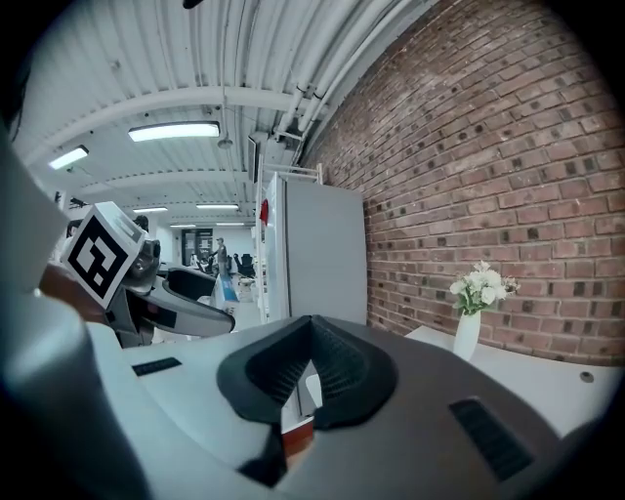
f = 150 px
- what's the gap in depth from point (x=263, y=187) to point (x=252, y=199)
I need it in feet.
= 9.4
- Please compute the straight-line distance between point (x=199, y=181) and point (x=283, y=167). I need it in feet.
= 8.9
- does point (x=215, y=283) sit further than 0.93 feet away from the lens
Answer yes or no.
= No.
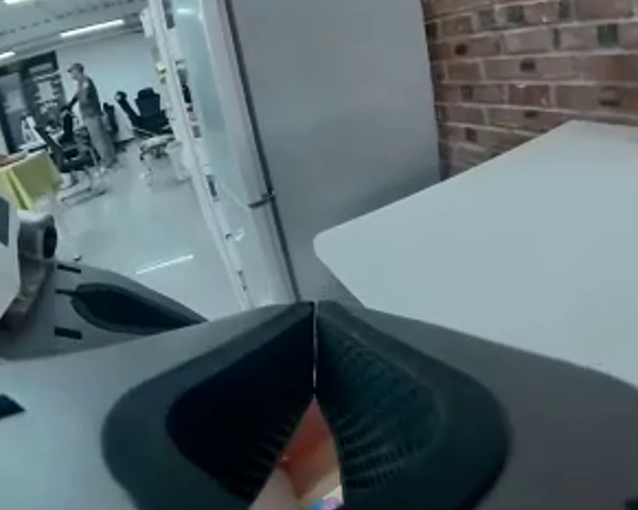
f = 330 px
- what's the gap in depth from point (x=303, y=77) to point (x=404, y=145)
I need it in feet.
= 0.7
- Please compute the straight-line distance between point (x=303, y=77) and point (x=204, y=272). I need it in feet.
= 4.9
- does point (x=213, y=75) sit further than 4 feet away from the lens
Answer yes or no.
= No.
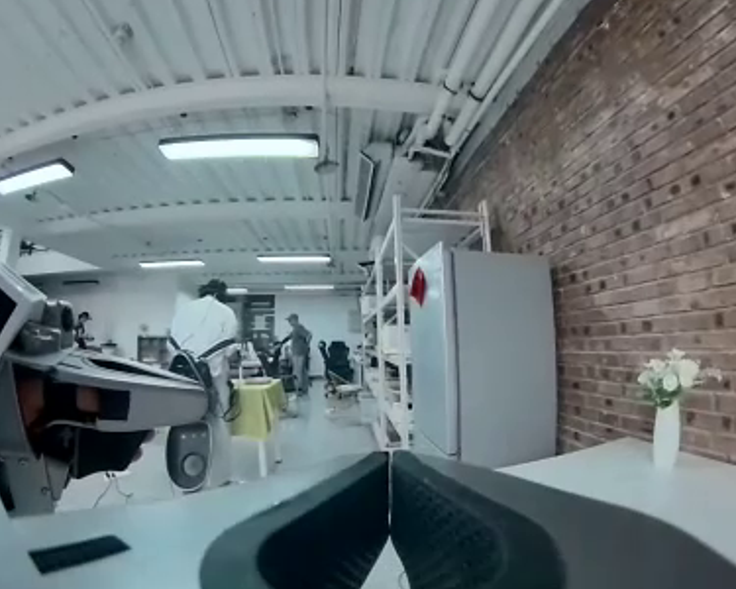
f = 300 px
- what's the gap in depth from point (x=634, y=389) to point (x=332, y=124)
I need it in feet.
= 5.3
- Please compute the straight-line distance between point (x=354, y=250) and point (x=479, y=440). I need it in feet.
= 13.0
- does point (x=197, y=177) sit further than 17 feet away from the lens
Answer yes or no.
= No.
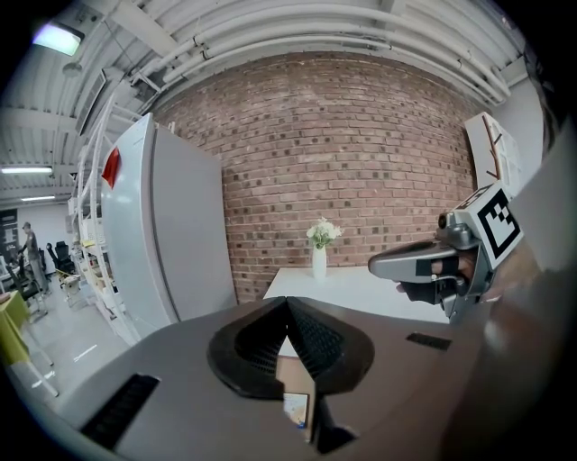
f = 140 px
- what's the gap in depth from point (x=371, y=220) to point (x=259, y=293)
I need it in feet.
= 0.7
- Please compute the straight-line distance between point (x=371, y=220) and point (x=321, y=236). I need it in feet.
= 1.4
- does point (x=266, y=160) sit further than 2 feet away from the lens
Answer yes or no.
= Yes.
